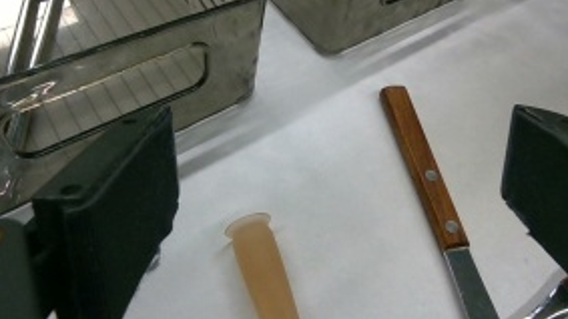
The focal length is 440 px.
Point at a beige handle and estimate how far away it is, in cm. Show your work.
Location: (267, 283)
Opposite edges: (245, 286), (285, 273)
Size in pixels = √((285 - 245)² + (286 - 273)²) = 42 px
Physical size ≈ 1.7 cm
Distance from the camera = focal length · physical size / size in pixels = 440 · 1.7 / 42 = 17.8 cm
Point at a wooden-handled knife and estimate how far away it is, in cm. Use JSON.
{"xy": [422, 159], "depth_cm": 22.9}
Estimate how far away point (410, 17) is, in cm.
30.9
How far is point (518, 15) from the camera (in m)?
0.342
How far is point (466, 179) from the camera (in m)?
0.237
